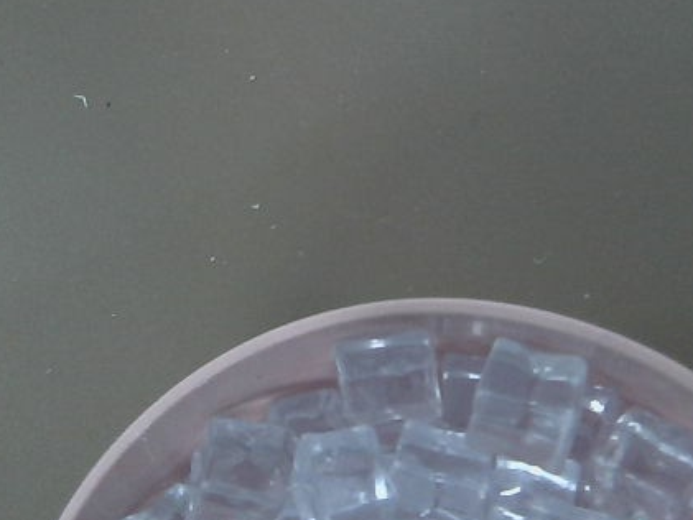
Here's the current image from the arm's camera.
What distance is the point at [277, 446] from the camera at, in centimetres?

20 centimetres

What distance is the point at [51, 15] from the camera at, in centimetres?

31 centimetres

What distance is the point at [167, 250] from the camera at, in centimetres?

29 centimetres

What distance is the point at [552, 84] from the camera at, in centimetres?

27 centimetres

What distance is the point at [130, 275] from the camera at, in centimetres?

29 centimetres

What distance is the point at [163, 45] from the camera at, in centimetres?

30 centimetres

